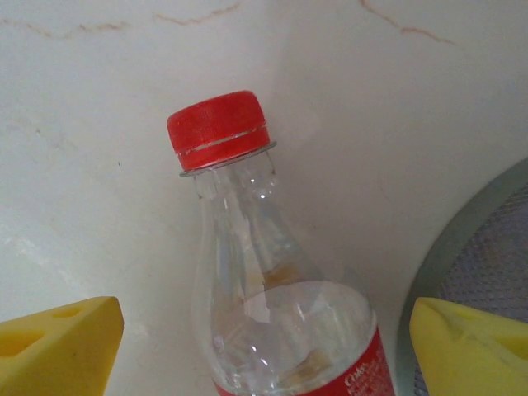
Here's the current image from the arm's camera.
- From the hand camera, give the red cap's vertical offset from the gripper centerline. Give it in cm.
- That's 4.9 centimeters up, gripper frame.
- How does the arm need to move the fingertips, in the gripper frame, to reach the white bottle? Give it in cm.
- Estimate: 0.5 centimeters right, 0.4 centimeters down and 0.0 centimeters forward.
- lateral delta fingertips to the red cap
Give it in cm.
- It comes to 1.3 centimeters left.
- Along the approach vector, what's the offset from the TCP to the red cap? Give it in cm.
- The red cap is 2.2 centimeters ahead.
